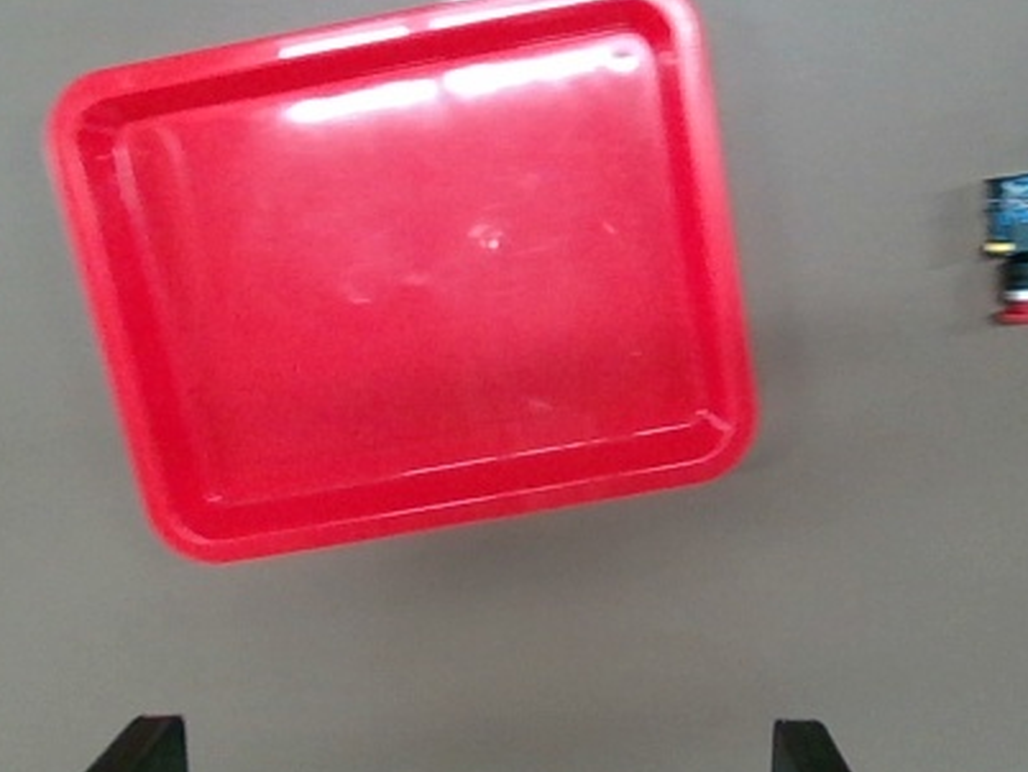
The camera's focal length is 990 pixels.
object width the red tray near (412, 267) (meters) ... 0.33
